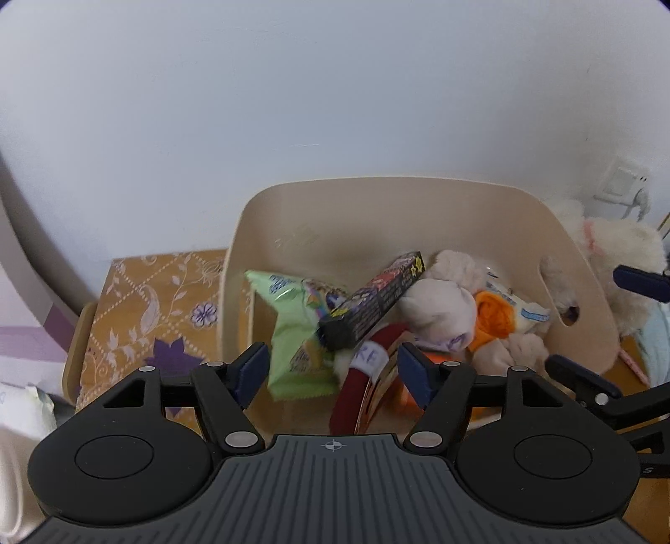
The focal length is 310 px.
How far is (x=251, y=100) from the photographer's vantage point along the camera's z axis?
22.1cm

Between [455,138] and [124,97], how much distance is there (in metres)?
0.31

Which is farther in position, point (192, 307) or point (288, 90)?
point (192, 307)

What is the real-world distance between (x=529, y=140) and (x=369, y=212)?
0.21 m

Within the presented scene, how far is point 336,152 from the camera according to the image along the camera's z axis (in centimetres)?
27.5

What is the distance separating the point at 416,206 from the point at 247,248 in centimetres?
15.9

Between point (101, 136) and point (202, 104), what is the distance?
0.10 m

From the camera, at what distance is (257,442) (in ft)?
0.20

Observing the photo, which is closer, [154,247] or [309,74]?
[309,74]

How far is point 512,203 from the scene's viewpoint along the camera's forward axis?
283mm

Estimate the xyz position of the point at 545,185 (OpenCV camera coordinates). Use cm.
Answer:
(27.7, -12.9, 33.2)

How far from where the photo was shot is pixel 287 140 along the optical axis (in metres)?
0.26

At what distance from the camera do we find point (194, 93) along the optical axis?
20.3cm

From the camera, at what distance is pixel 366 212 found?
279 mm

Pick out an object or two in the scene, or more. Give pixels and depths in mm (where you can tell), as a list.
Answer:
- beige bin (440,209): 287 mm
- white label (369,373)
- long cartoon-printed box (373,301): 239 mm
- beige plush toy (440,309): 251 mm
- patterned box (155,309): 304 mm
- green snack bag (293,331): 222 mm

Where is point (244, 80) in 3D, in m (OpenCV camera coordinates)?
(-0.076, -0.164, 0.206)

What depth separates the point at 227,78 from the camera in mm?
201
